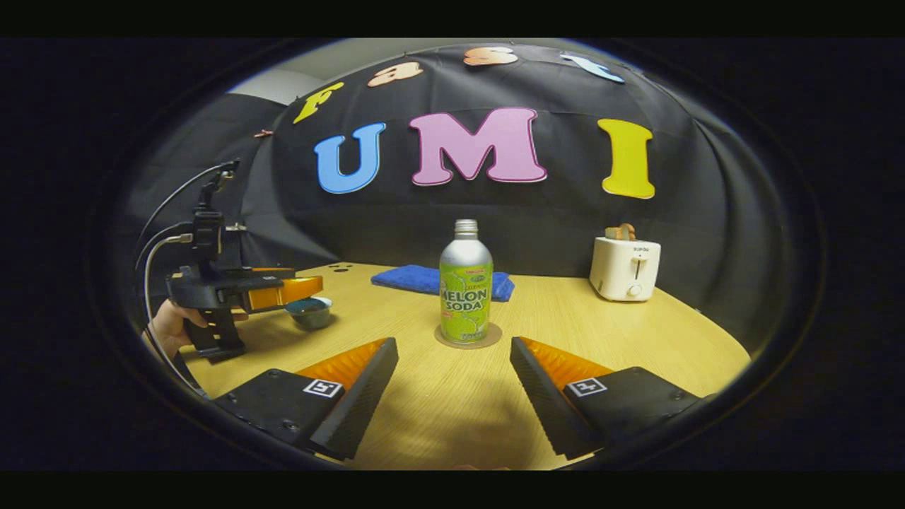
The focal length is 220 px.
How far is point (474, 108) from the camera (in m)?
0.51
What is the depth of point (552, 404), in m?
0.07
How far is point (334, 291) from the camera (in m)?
0.52
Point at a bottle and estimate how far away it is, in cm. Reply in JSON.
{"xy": [466, 260], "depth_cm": 28.4}
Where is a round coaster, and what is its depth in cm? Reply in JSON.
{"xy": [495, 333], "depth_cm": 33.5}
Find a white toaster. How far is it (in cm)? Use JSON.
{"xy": [626, 259], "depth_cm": 36.4}
